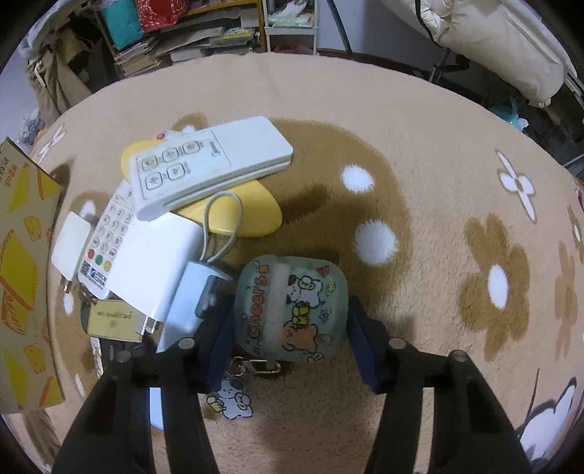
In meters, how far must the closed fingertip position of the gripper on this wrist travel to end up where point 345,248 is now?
0.046

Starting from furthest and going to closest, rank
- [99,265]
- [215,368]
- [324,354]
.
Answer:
[99,265], [324,354], [215,368]

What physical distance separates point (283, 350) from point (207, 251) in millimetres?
76

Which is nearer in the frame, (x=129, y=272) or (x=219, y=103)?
(x=129, y=272)

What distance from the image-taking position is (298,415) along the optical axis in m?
0.103

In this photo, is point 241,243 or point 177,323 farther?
point 241,243

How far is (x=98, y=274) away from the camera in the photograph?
11.5 cm

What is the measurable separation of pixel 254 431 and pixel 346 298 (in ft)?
0.332

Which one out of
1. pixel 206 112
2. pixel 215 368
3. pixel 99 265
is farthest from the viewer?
pixel 206 112

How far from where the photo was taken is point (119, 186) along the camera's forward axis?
0.453 ft

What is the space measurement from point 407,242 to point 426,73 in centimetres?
131.2

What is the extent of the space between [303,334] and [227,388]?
6.3 centimetres

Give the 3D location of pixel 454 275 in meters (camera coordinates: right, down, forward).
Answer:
(0.113, 0.023, 0.124)

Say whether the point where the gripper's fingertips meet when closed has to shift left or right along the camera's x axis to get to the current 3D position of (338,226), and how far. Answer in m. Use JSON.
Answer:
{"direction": "right", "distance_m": 0.028}

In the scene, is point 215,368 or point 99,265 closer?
point 215,368

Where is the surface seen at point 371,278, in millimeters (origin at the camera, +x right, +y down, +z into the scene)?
(48, 21, 126)

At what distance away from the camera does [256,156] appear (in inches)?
5.21

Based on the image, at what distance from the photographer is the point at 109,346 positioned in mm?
109

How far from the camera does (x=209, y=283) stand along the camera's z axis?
109mm

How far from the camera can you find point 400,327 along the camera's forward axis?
0.116m

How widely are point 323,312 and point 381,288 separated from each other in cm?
4.6

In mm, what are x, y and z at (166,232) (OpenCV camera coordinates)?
(-72, -6, 117)

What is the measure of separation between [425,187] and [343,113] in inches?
3.72

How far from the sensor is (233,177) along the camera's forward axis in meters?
0.129

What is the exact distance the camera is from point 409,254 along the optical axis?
12.9 centimetres

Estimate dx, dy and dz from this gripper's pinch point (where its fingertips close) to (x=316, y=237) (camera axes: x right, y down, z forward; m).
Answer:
(0.015, -0.039, 0.007)

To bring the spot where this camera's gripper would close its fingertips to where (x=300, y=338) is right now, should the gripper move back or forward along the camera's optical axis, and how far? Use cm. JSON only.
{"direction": "back", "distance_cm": 3.3}
